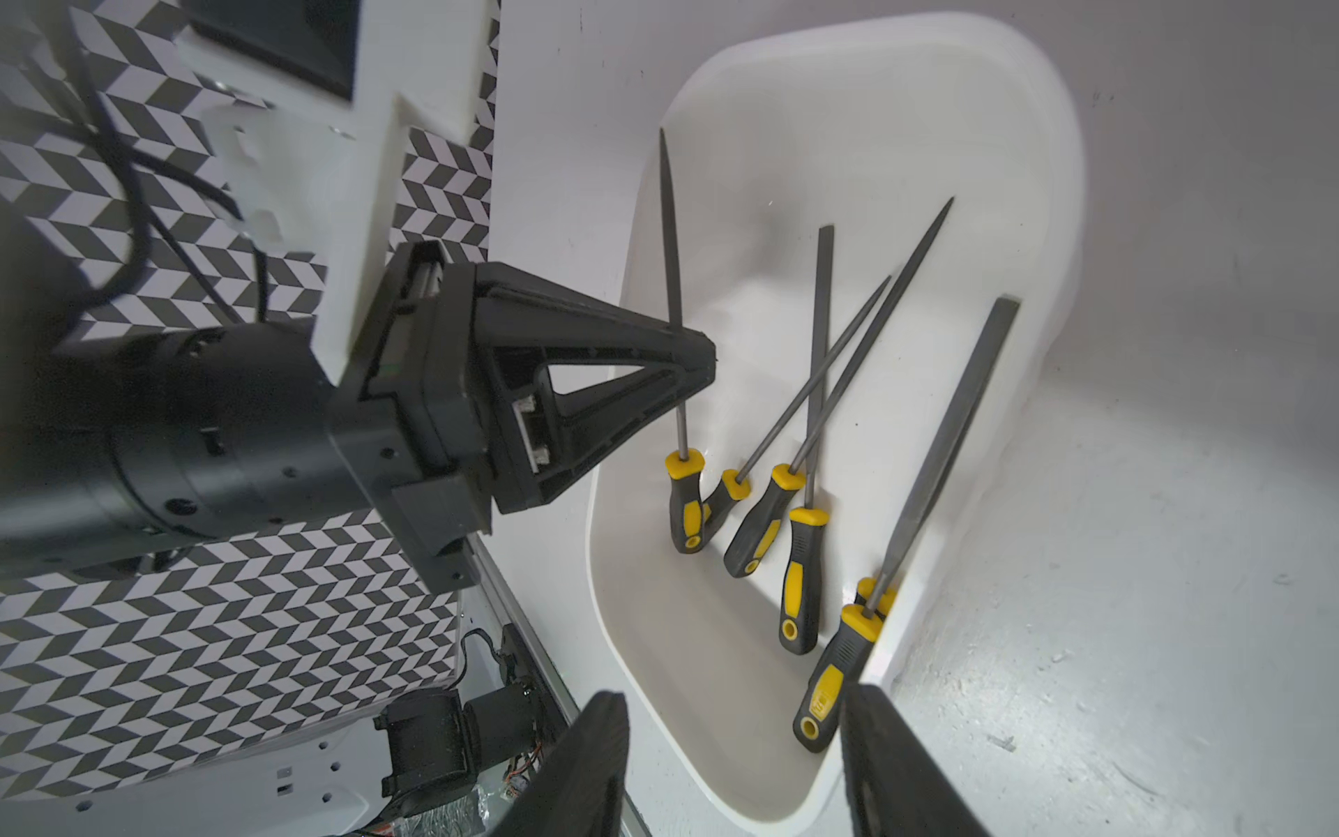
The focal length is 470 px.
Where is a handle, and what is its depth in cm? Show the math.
Position in the image: (760, 527)
Opposite edges: (731, 576), (792, 473)
Size in pixels = sqrt((792 - 731)^2 + (576 - 473)^2) = 120 px
Real size ≈ 6.1 cm
Depth = focal length * real size / size in pixels = 470 * 6.1 / 120 = 23.9 cm
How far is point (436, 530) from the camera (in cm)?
12.3
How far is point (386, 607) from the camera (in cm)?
67.2
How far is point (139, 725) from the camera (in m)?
0.543
